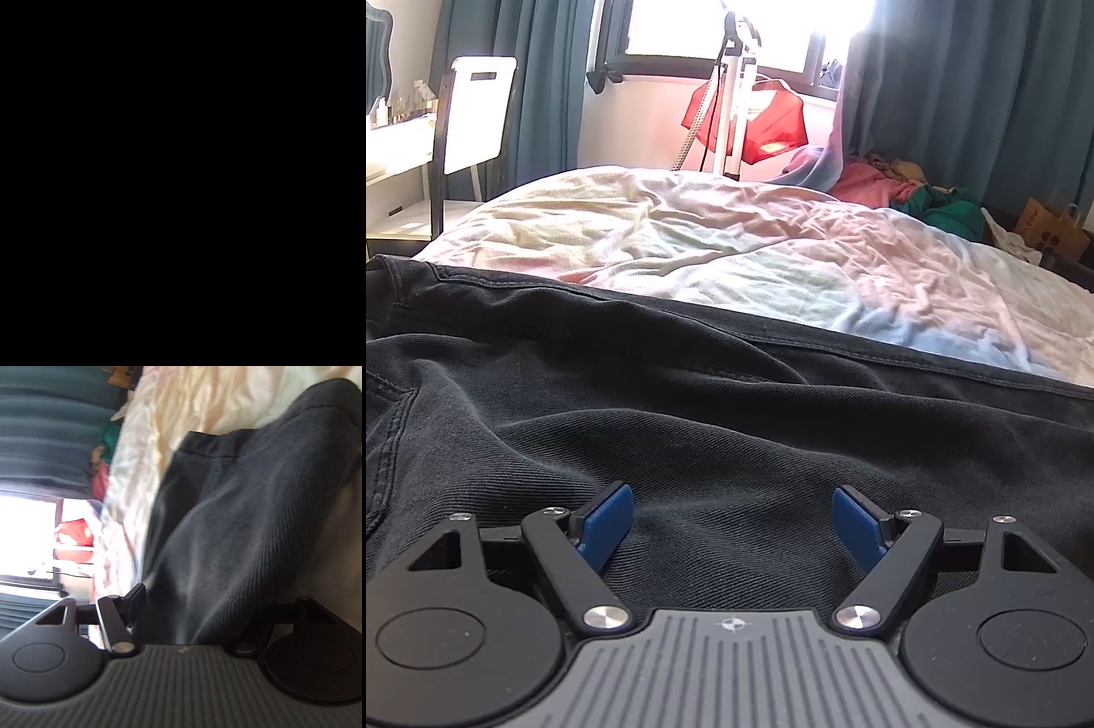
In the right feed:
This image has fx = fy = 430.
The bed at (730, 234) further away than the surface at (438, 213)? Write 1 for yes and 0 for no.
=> 0
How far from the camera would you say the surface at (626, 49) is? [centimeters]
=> Approx. 153.5cm.
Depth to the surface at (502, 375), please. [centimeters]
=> Approx. 21.4cm.
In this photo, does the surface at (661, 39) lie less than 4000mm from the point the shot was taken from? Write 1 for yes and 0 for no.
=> 1
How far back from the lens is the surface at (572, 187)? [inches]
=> Approx. 21.1in.
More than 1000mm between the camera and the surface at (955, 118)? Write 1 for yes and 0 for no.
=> 1
